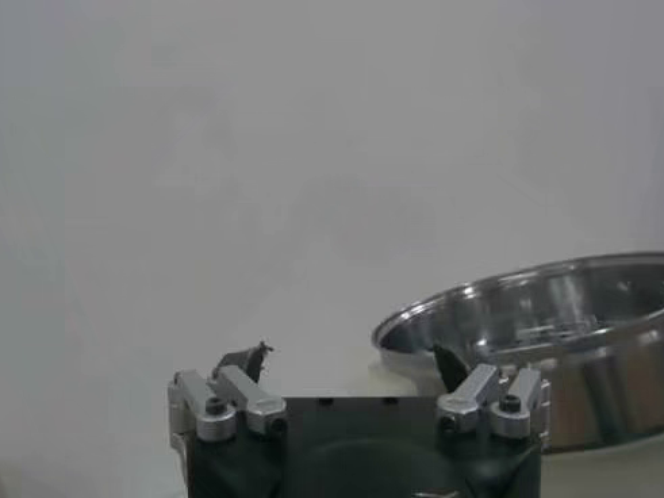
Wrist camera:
From the lens, the point at (464, 33) is about 719 mm away.
In terms of distance to the camera, between the point at (613, 391) and the point at (556, 253) the larger belongs to the point at (556, 253).
From where the picture was taken, the point at (425, 96) is about 718 mm away.
The actual distance between the point at (425, 96) and the point at (253, 183) is close to 308 mm.
The point at (601, 61) has a depth from the camera of 757 mm.
A string stretched from the point at (556, 253) to the point at (601, 61) would measure 335 mm.
The point at (253, 183) has a depth from the camera of 694 mm.
